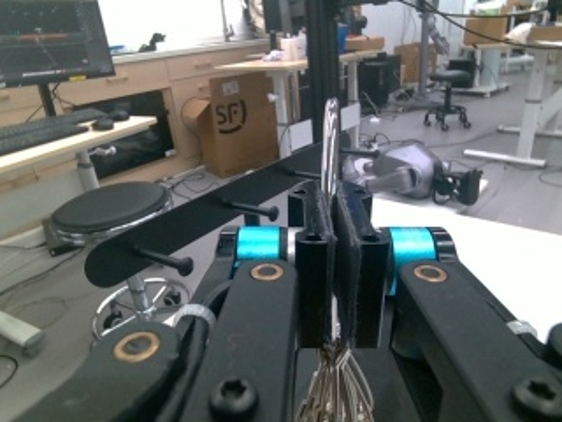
Question: Tell me the distance from the viewpoint to the black peg bar located at (187, 231). Measure in cm. Spell it out.
Answer: twenty-two centimetres

Question: In this image, which is closer: the point at (246, 53) or the point at (99, 102)?
Answer: the point at (99, 102)

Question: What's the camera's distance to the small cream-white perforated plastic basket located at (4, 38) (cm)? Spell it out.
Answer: no small cream-white perforated plastic basket in this image

